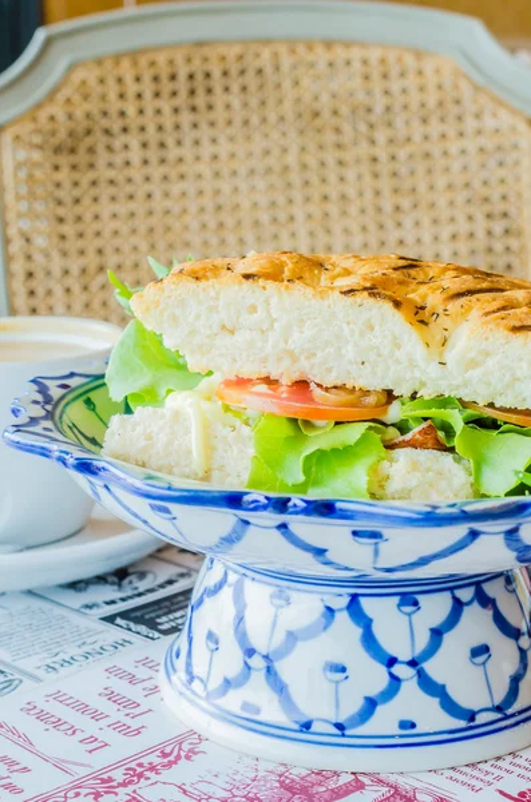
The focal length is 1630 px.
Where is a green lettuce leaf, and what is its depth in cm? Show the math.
Pixel: (314, 457)
Edges: (253, 457), (384, 457)
Size in the image = 384 - 253 = 131 px
Real size ~ 4.5 cm
Distance = focal length * real size / size in the image = 1630 * 4.5 / 131 = 56.0 cm
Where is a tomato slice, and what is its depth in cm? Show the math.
Pixel: (304, 400)
Edges: (217, 390), (388, 408)
Size in the image = sqrt((388 - 217)**2 + (408 - 390)**2) = 172 px
Real size ~ 6.1 cm
Distance = focal length * real size / size in the image = 1630 * 6.1 / 172 = 57.8 cm
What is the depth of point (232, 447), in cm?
57.4
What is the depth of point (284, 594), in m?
0.552
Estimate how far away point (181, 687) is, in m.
0.570
